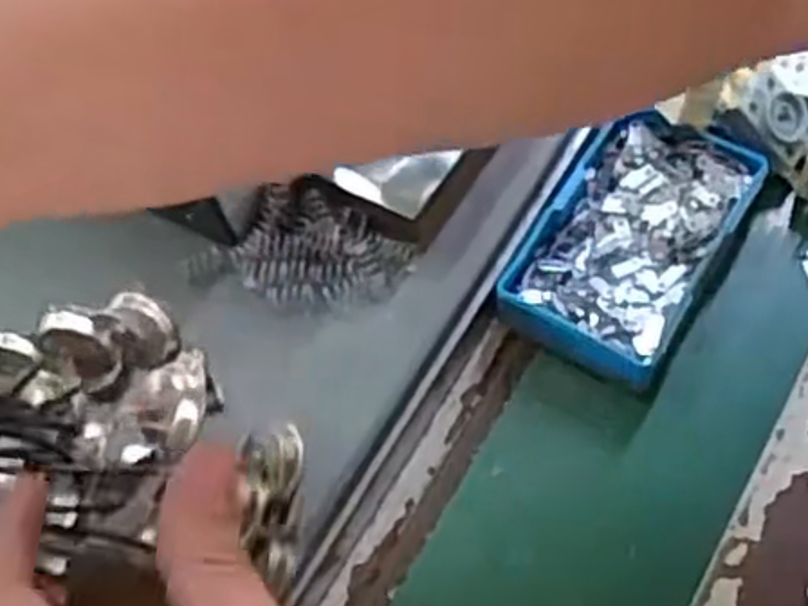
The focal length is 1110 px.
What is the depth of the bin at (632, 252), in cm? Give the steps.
Endpoints: (710, 132), (569, 362)
True size: about 11.3 cm
Size in pixels = sqrt((710 - 569)^2 + (362 - 132)^2) = 270 px
Distance from the camera = focal length * true size / size in pixels = 1110 * 11.3 / 270 = 46.5 cm
